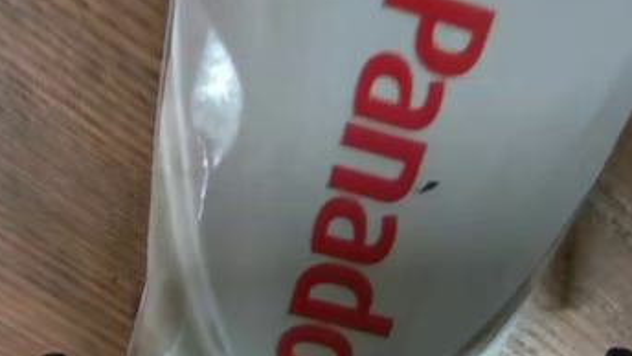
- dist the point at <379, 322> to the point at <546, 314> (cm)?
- Around 5.2 cm, point to point.
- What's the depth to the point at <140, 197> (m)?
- The point at <140, 197> sits about 0.098 m away.
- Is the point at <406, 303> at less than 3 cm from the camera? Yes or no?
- No.
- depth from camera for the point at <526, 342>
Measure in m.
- Somewhere near 0.107 m.
